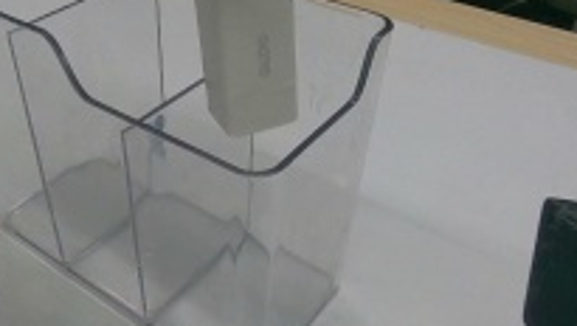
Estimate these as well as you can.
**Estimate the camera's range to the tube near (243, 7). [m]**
About 0.140 m

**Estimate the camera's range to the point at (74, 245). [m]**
About 0.198 m

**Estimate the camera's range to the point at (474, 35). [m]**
About 0.431 m

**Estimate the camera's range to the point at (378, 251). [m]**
About 0.238 m

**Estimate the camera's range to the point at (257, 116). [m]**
About 0.155 m

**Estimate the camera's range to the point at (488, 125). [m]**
About 0.310 m

